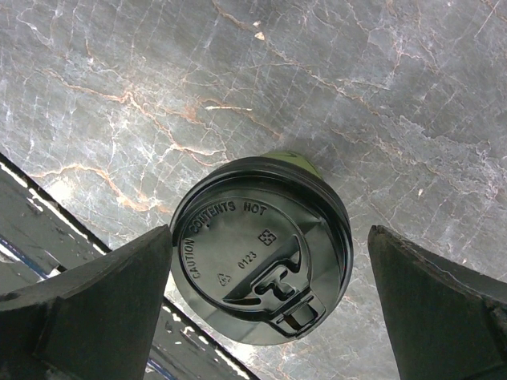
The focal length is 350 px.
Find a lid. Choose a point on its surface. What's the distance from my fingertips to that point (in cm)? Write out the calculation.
Where the fingertips would meet: at (269, 232), depth ≈ 15.0 cm
Lid: at (264, 254), depth ≈ 14.8 cm
Ahead = object depth - fingertip depth = 14.8 - 15.0 = -0.2 cm
Right of the fingertips ≈ -0.2 cm
Down from the fingertips ≈ 0.9 cm
Distance = √(ahead² + right² + down²) = √((-0.2)² + (-0.2)² + 0.9²) = 0.9 cm
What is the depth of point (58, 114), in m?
0.258
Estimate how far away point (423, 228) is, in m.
0.272
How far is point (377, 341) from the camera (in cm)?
31.2
